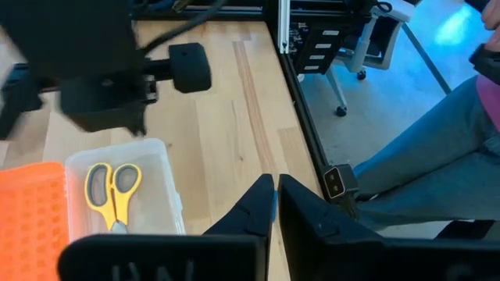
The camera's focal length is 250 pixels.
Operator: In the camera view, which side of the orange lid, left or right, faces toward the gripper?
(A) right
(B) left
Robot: (A)
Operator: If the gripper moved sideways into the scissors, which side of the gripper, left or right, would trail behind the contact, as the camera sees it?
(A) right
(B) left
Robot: (A)
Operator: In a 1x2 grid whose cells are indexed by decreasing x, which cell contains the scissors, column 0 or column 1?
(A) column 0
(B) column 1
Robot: (B)
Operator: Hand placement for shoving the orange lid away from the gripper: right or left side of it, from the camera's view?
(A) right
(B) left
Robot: (A)
